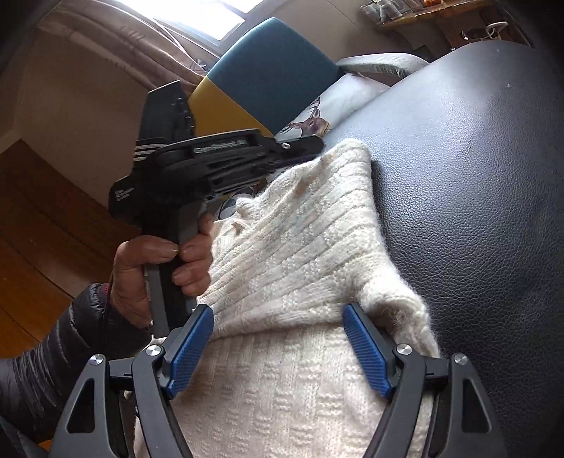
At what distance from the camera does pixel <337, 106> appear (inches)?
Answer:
19.7
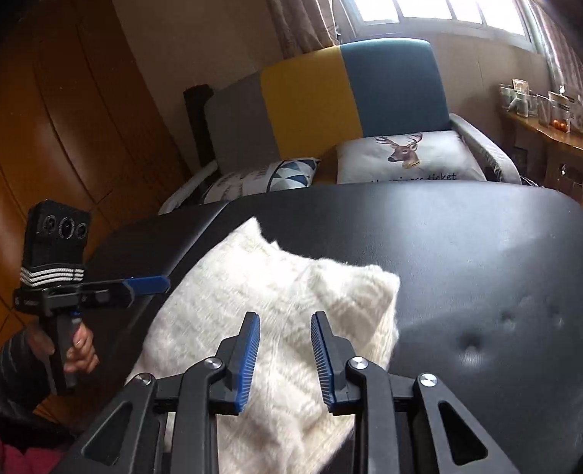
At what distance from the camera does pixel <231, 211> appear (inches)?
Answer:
21.3
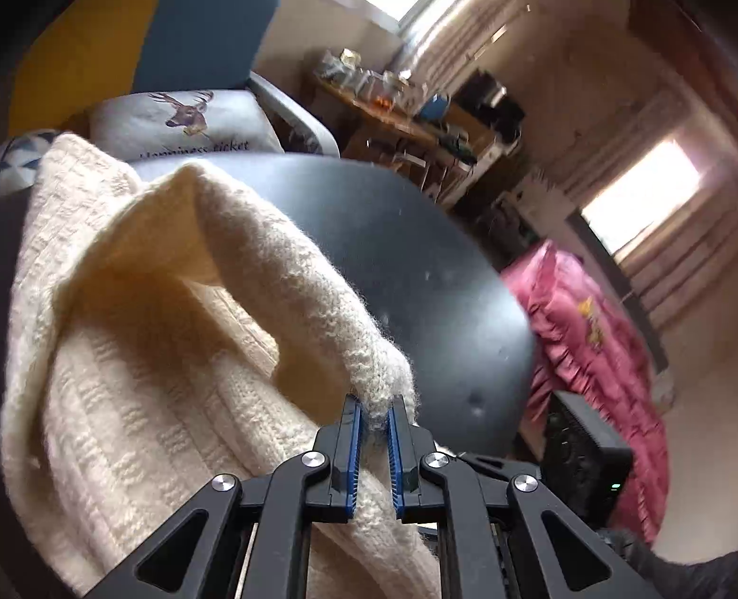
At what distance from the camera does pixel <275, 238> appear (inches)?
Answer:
4.6
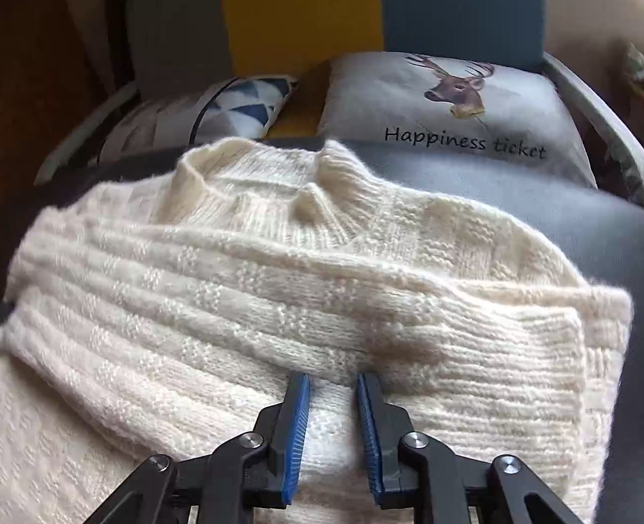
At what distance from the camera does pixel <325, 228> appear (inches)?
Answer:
6.9
